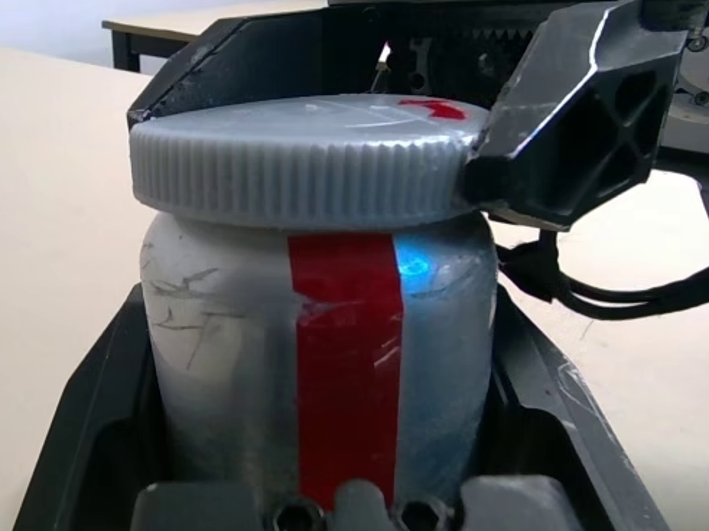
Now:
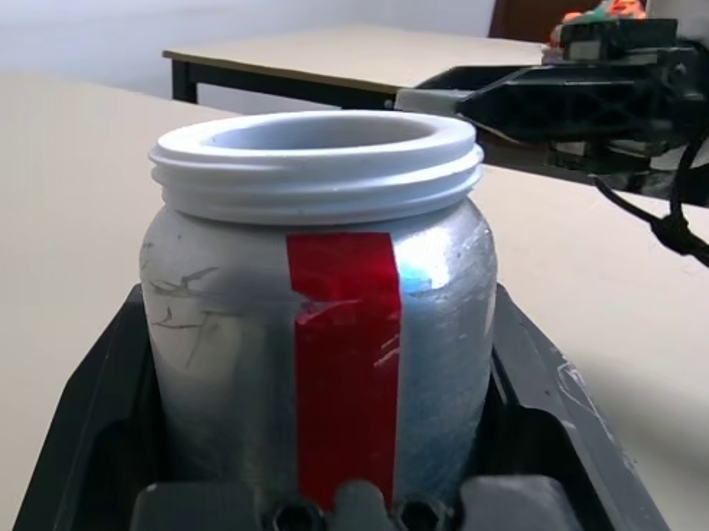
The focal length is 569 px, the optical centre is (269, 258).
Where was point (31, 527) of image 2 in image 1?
on the gripper
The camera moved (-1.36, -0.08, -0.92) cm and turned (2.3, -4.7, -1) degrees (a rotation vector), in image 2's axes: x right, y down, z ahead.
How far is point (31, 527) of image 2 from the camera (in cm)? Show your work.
Same point in image 1: it moves with the camera, so can't triangulate
Estimated depth: about 6.6 cm
